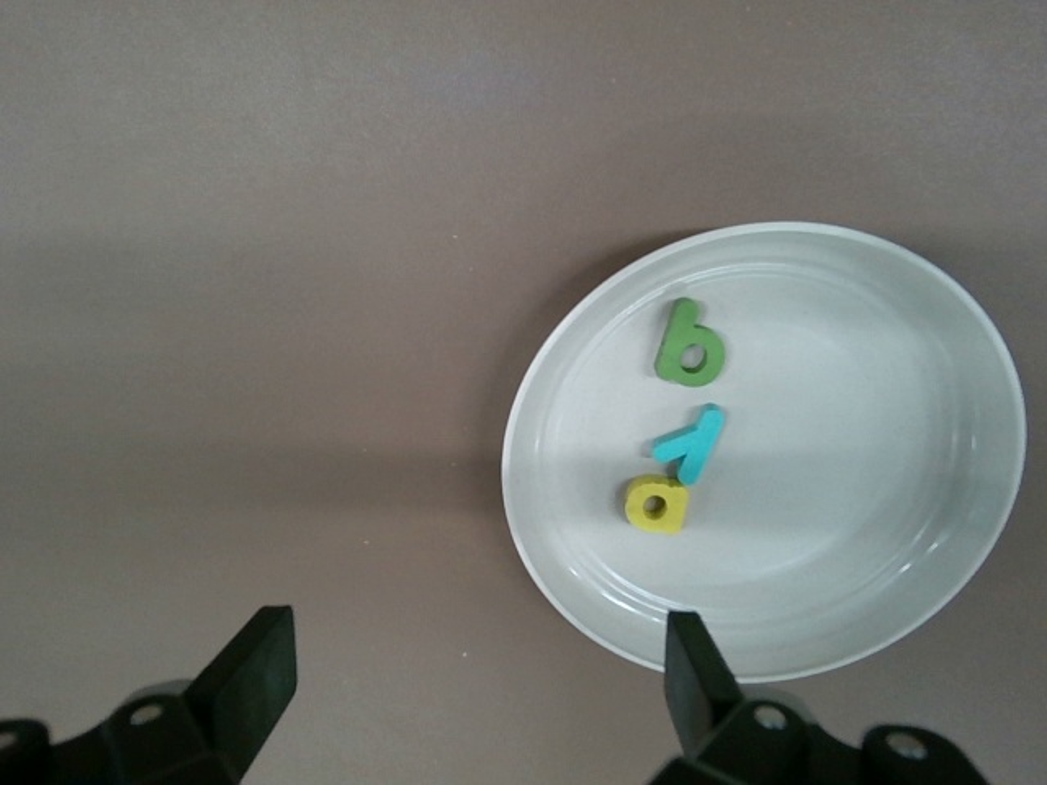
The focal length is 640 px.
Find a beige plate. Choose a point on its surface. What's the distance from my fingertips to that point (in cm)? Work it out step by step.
Where the fingertips would meet: pixel (485, 625), depth: about 16.4 cm
Beige plate: pixel (916, 589), depth: about 26.3 cm
Forward = object depth - fingertip depth = 26.3 - 16.4 = 9.9 cm
Right of the fingertips: about 17.4 cm
Down from the fingertips: about 2.2 cm
Straight-line distance = sqrt(forward^2 + right^2 + down^2) = sqrt(9.9^2 + 17.4^2 + 2.2^2) = 20.1 cm
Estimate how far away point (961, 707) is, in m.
0.303
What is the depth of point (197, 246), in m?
0.260
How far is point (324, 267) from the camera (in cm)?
25.8
